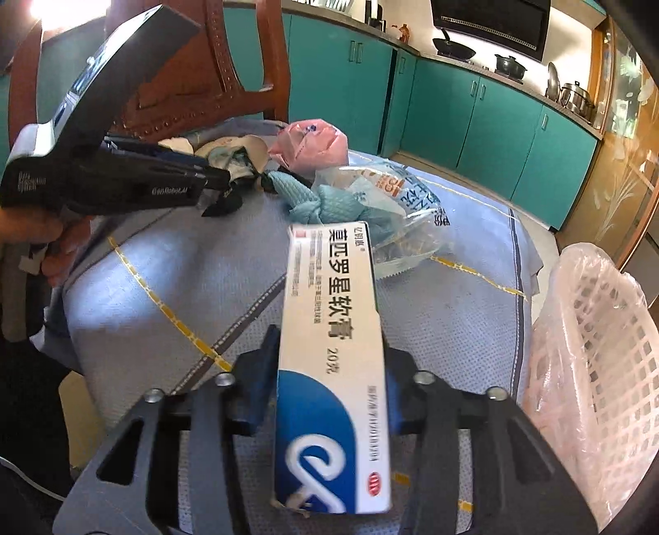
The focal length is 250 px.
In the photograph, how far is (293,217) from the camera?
0.624ft

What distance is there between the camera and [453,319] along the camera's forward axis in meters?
0.142

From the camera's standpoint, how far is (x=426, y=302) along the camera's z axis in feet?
0.501

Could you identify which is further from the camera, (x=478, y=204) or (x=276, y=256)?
(x=478, y=204)

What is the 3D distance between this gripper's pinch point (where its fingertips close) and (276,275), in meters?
0.058

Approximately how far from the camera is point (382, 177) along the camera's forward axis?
0.634 ft

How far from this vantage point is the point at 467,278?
0.553ft

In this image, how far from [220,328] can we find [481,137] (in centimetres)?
166.5

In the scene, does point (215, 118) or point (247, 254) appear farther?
point (215, 118)

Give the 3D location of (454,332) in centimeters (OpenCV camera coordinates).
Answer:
(7.7, 4.0, 13.5)

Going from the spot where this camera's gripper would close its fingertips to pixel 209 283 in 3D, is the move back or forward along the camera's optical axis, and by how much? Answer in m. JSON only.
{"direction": "forward", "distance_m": 0.027}

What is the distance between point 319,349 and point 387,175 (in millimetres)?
156

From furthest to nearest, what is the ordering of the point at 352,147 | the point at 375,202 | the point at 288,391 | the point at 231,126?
the point at 352,147, the point at 231,126, the point at 375,202, the point at 288,391

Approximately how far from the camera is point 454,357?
0.122 m

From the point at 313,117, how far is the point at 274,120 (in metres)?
0.554

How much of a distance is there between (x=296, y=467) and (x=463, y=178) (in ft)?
5.697

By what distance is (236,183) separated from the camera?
9.08 inches

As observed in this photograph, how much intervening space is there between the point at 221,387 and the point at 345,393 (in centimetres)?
4.2

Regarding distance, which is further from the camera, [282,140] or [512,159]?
[512,159]

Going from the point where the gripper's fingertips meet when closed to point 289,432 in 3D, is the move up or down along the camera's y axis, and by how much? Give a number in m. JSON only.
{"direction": "down", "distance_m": 0.019}

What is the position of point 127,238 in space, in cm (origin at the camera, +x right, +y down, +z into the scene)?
(-19.0, -2.7, 18.5)

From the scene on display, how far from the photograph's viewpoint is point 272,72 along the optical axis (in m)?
0.306

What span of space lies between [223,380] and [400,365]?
6.2 centimetres

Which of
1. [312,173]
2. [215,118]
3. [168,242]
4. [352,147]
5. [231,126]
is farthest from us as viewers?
[352,147]

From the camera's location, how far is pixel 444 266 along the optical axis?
0.583ft

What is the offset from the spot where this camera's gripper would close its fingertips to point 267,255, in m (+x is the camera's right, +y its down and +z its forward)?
(-0.044, -0.045, 0.049)

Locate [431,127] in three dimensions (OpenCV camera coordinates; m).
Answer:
(0.674, -0.891, 1.342)
